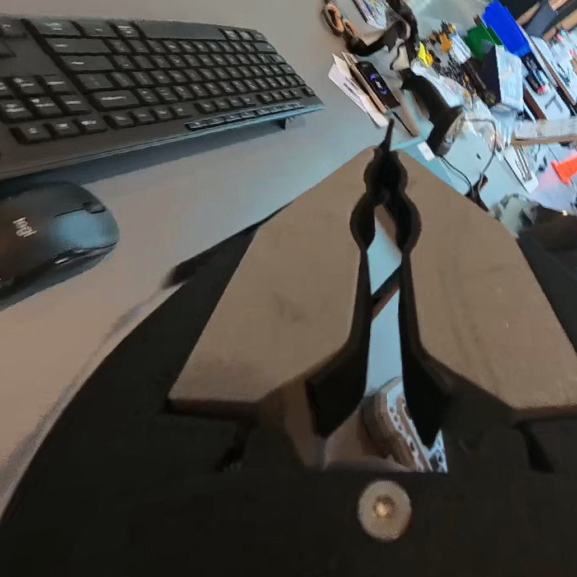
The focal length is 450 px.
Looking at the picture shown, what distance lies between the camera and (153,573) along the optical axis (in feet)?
0.184

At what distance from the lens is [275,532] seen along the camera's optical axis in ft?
0.183

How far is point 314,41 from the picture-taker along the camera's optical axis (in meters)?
0.683

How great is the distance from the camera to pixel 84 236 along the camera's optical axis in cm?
32.1

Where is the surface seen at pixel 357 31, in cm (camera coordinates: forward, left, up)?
(81.8, -13.7, 52.2)

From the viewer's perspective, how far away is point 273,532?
5.6 cm

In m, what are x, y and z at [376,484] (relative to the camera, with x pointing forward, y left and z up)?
(0.057, -0.011, -0.022)

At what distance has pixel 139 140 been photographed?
14.32 inches

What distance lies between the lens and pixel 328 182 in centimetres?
11.0

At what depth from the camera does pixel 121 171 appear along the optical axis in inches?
15.29

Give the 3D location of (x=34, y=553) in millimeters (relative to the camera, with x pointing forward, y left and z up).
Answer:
(64, 26, -27)

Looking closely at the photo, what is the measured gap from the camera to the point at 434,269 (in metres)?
0.085

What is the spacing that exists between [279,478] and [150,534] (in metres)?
0.014
